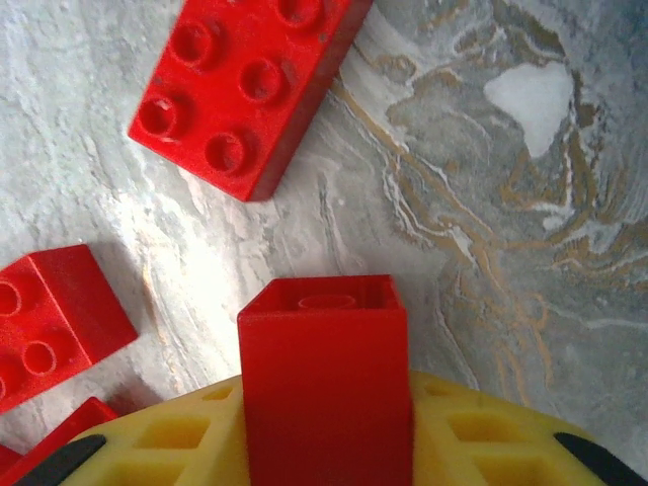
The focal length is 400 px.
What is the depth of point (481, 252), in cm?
9.9
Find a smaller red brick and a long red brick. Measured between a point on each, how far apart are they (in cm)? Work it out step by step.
Smaller red brick: pixel (51, 319), depth: about 9.6 cm
Long red brick: pixel (248, 85), depth: about 8.1 cm
Offset across the image: about 7.3 cm
Depth offset = 9.6 - 8.1 = 1.5 cm
Total distance = sqrt(offset across the image^2 + depth offset^2) = sqrt(7.3^2 + 1.5^2) = 7.5 cm
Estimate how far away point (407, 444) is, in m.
0.074
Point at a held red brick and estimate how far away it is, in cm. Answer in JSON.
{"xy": [324, 345], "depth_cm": 7.1}
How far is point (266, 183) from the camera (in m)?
0.093
